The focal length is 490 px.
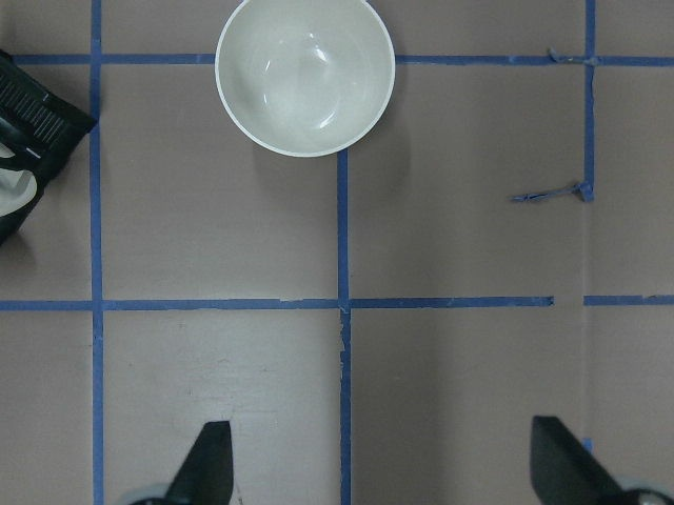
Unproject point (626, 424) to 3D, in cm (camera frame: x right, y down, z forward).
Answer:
(28.2, 17.5, 49.4)

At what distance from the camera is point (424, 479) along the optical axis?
1.614 ft

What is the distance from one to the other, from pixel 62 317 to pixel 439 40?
1.471 feet

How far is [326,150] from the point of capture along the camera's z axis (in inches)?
16.73

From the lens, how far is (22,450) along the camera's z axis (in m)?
0.480

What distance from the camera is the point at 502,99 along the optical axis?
471mm

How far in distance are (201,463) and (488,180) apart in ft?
1.360

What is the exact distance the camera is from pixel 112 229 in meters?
0.470

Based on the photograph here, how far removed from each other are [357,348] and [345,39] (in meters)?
0.292

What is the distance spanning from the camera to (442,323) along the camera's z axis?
484mm

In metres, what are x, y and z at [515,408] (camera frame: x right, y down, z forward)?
(0.169, 0.157, 0.490)

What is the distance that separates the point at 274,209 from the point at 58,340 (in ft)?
0.802

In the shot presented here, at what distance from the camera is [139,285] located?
0.474 metres

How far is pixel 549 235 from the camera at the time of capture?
48.0cm

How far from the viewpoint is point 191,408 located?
0.482 meters

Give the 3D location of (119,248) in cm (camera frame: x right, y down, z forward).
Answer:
(-21.7, -0.2, 47.2)

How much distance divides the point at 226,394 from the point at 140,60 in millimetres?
329

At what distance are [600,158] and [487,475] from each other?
0.333 metres
